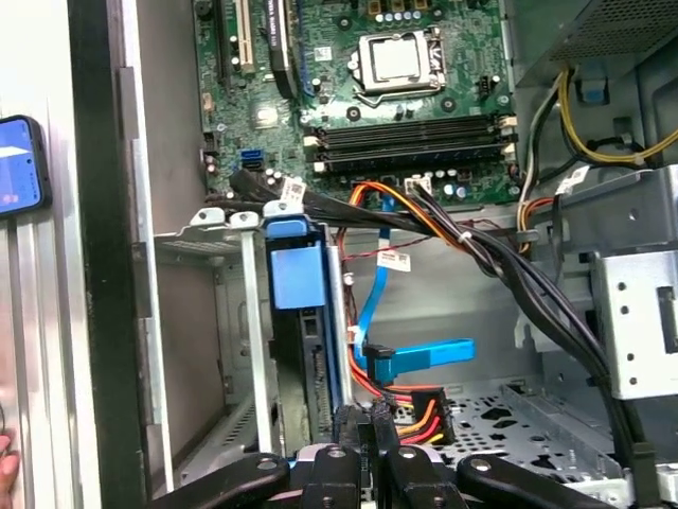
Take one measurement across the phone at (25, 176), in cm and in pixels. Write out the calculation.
Real size: about 7.8 cm
Edges: (25, 116), (25, 211)
Size in pixels = 211 - 116 = 95 px
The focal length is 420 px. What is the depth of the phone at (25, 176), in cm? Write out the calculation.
Depth = focal length * real size / size in pixels = 420 * 7.8 / 95 = 34.5 cm
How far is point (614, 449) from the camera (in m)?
0.195
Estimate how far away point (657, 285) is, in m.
0.177
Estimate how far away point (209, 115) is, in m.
0.329
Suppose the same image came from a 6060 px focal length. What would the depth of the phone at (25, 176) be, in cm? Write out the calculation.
Depth = focal length * real size / size in pixels = 6060 * 7.8 / 95 = 497.6 cm
